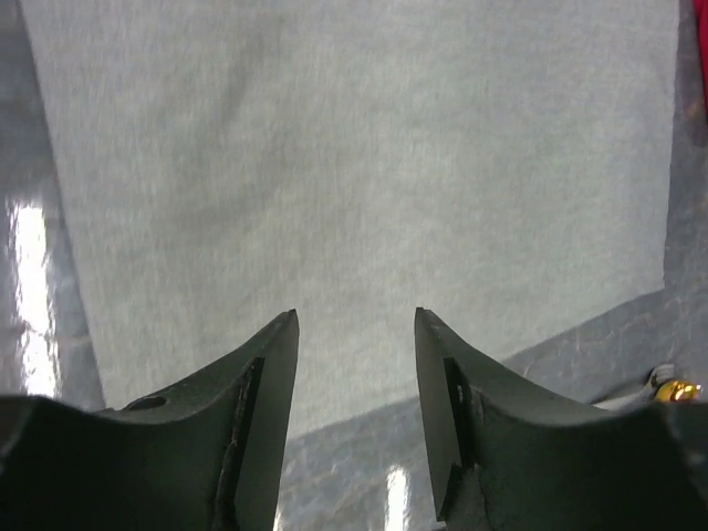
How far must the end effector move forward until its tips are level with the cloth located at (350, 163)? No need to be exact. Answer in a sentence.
Looking down the gripper's axis, the fingertips are behind the cloth located at (350, 163) by 14 cm.
